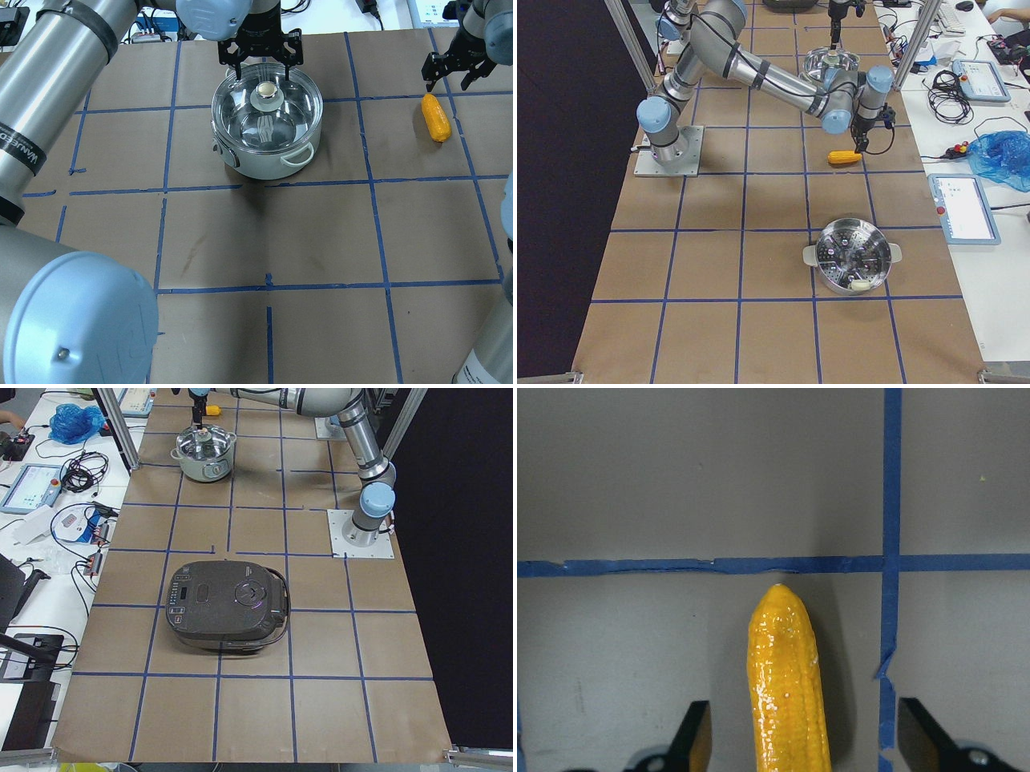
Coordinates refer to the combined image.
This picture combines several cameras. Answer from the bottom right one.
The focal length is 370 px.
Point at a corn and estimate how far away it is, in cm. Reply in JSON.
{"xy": [789, 684], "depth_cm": 19.6}
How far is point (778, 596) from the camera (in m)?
0.200
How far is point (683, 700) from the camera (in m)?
0.231
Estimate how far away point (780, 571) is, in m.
0.220
